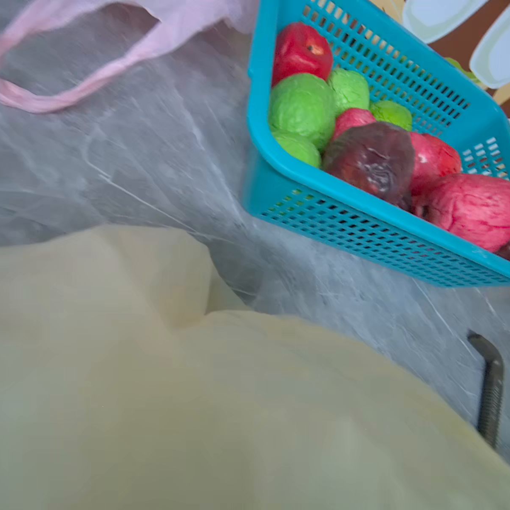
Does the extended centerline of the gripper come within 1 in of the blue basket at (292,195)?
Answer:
No
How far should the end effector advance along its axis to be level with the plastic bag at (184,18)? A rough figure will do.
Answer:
Roughly 21 cm
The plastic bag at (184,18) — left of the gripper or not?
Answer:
Yes
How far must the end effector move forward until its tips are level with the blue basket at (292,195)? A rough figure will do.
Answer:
Roughly 15 cm
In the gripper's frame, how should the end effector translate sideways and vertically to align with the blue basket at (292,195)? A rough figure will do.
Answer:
3 cm to the right and 3 cm up
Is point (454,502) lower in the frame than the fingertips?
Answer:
Yes
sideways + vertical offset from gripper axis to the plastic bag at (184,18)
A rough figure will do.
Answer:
5 cm to the left and 14 cm up
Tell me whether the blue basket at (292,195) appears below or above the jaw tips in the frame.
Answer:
Above
